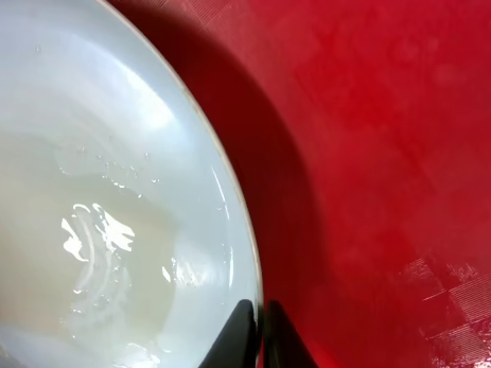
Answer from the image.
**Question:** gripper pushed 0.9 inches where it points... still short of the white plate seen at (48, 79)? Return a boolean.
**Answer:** True

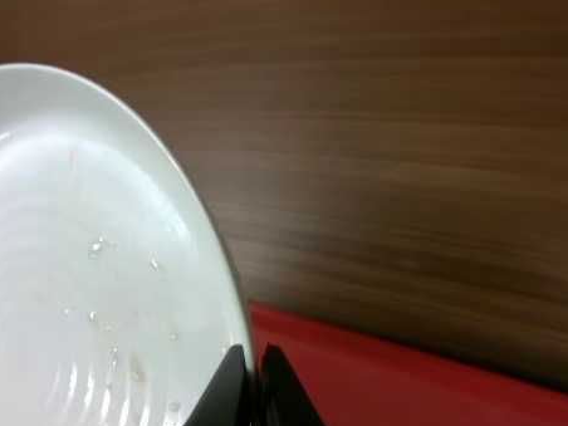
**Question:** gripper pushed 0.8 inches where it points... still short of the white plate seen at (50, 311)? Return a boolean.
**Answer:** True

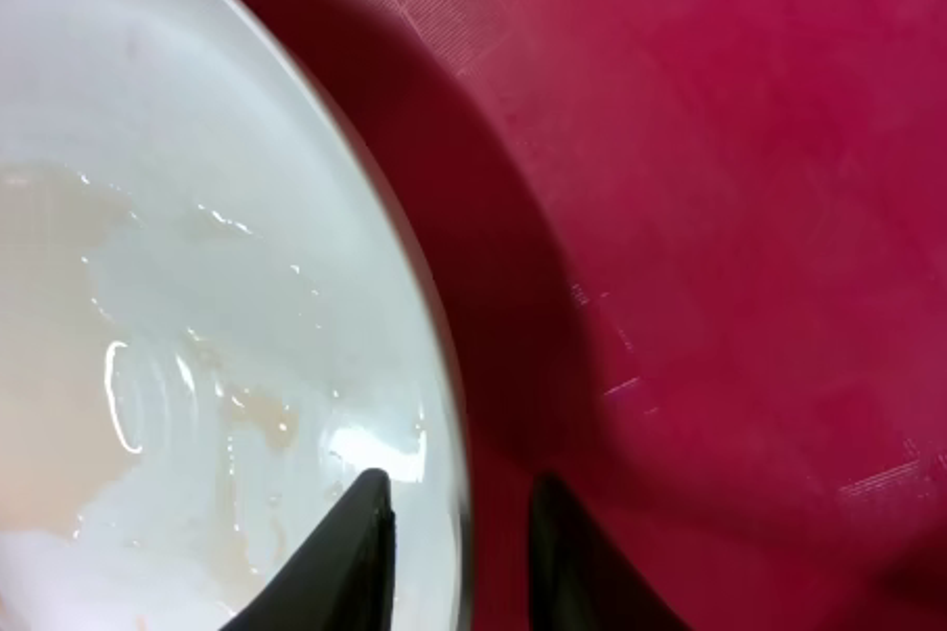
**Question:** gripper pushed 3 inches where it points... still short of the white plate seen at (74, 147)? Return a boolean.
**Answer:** False

